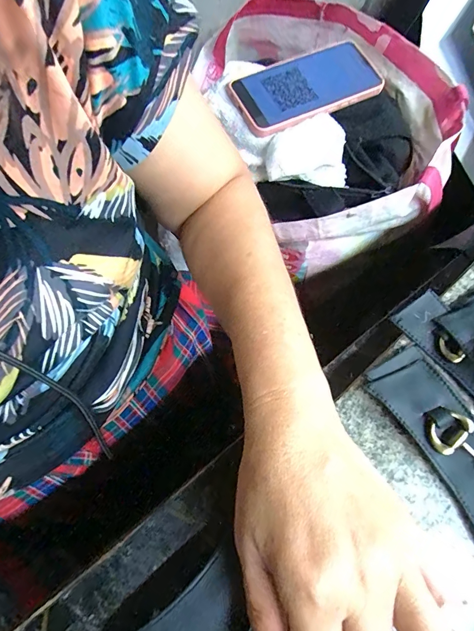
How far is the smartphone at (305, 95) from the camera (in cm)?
40.8
